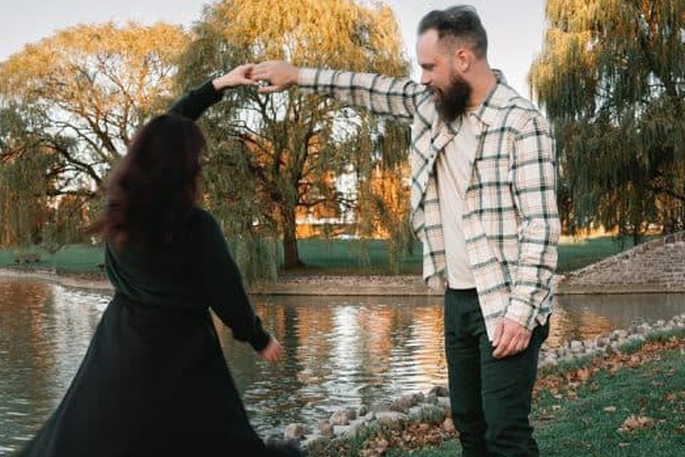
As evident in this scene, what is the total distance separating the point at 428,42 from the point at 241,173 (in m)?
22.2

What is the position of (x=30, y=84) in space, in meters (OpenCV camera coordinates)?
(-10.90, -5.04, 31.78)

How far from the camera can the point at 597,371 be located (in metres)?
9.87

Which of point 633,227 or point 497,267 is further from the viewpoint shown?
point 633,227

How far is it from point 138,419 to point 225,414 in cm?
33

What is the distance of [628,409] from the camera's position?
717 cm

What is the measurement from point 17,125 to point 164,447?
2975 cm

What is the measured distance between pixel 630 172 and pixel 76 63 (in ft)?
62.1

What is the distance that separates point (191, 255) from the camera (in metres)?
3.36

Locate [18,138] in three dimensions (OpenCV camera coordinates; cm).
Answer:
(-1103, -308, 3088)

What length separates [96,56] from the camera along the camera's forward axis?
1282 inches

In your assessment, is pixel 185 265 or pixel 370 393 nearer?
pixel 185 265

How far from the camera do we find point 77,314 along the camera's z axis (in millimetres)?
23287

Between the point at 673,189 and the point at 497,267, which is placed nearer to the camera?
the point at 497,267

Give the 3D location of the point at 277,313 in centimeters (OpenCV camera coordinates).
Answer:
(-163, 211, 2265)

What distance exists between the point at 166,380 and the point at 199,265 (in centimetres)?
44

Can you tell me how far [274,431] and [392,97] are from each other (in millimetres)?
6005

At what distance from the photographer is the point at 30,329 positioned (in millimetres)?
19818

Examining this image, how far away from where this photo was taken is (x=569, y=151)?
2762 centimetres

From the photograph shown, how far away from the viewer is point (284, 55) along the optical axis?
25.9 metres

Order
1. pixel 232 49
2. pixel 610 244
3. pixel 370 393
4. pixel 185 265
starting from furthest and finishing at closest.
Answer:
pixel 610 244 > pixel 232 49 > pixel 370 393 > pixel 185 265

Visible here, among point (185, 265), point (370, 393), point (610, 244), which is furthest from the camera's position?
point (610, 244)

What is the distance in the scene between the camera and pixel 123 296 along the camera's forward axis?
133 inches
